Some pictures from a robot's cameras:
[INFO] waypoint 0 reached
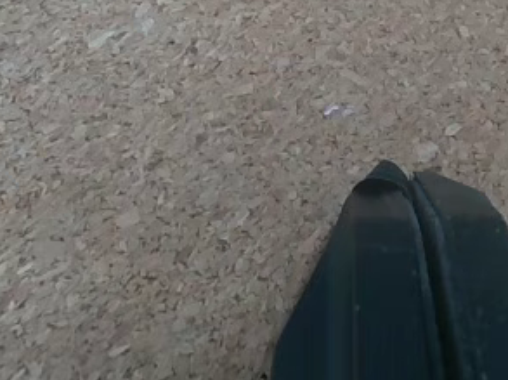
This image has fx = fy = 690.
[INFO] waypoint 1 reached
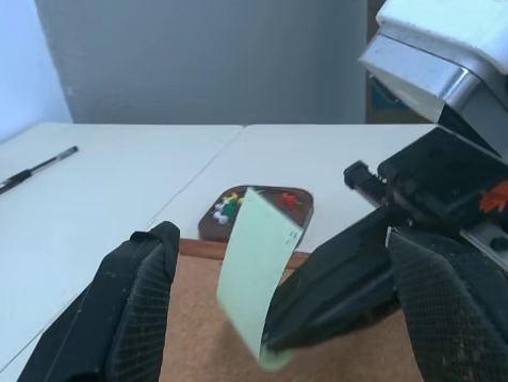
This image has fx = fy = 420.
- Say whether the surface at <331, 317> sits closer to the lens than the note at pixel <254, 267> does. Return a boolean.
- true
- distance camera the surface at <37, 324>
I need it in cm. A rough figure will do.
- 28 centimetres
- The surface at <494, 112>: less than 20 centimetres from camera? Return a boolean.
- true
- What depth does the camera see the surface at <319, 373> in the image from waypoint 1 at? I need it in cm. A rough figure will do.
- 21 centimetres
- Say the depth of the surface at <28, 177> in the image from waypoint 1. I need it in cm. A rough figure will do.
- 53 centimetres
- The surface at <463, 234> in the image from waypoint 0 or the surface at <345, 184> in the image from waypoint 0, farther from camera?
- the surface at <345, 184> in the image from waypoint 0
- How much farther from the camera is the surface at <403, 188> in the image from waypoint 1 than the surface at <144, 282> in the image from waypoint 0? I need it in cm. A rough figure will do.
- 4 centimetres
